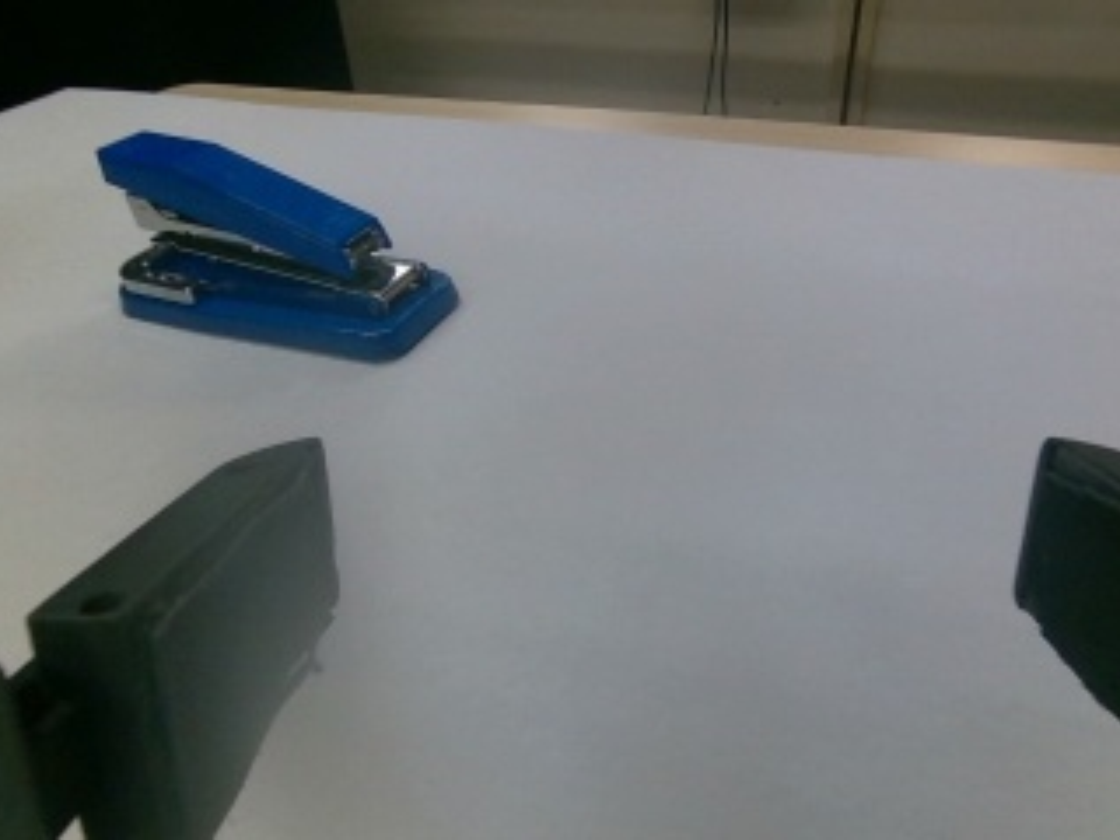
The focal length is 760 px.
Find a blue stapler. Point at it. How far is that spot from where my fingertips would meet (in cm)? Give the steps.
Where the fingertips would meet: at (664, 463), depth ≈ 11.2 cm
Blue stapler: at (264, 267), depth ≈ 27.1 cm
Forward = object depth - fingertip depth = 27.1 - 11.2 = 15.9 cm
Right of the fingertips ≈ -13.0 cm
Down from the fingertips ≈ -6.1 cm
Distance = √(forward² + right² + down²) = √(15.9² + (-13.0)² + (-6.1)²) = 21.4 cm
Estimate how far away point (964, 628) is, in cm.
16.4
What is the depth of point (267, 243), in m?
0.262
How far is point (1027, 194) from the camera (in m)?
0.324
